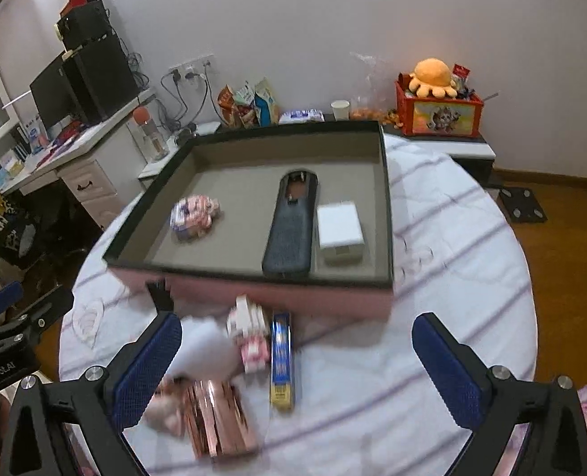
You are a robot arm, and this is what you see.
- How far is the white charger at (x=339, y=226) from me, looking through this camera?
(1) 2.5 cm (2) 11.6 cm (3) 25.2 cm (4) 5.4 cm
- (3)
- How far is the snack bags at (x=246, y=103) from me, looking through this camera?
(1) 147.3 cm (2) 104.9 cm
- (2)
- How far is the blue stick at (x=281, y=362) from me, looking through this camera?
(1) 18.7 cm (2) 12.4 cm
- (1)
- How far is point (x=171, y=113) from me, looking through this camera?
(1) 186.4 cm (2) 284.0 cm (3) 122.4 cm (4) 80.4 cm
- (3)
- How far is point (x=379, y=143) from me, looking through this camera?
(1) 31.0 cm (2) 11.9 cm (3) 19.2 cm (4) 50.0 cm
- (1)
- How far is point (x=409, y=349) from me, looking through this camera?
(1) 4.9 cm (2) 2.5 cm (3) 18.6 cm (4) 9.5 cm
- (3)
